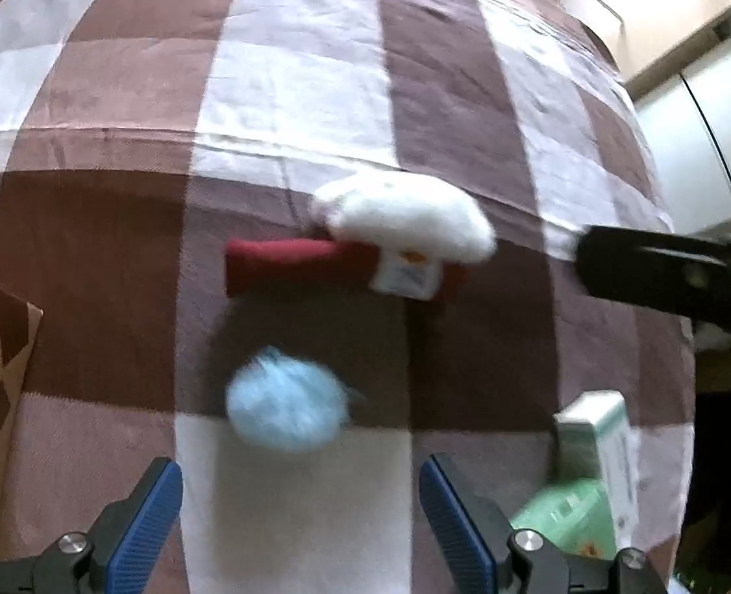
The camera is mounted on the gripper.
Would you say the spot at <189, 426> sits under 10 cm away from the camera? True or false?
false
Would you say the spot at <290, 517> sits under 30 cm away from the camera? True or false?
true
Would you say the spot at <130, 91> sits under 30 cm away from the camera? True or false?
true
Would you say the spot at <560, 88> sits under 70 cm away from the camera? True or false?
true
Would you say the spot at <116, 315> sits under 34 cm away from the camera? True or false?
true
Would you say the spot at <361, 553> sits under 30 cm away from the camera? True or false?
true
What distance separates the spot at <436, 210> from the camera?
15.1 cm from the camera.
